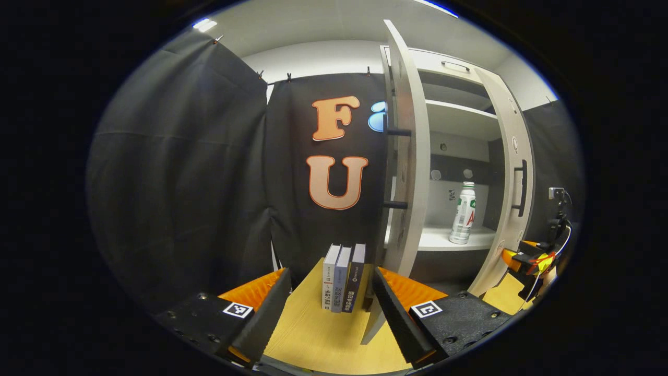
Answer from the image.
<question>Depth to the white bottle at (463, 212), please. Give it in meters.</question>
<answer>roughly 0.365 meters</answer>
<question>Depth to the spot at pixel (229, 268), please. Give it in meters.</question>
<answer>roughly 0.651 meters</answer>
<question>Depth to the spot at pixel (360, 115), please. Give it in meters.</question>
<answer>roughly 0.870 meters</answer>
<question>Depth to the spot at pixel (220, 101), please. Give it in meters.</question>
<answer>roughly 0.572 meters</answer>
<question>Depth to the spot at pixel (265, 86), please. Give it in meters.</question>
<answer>roughly 0.908 meters</answer>
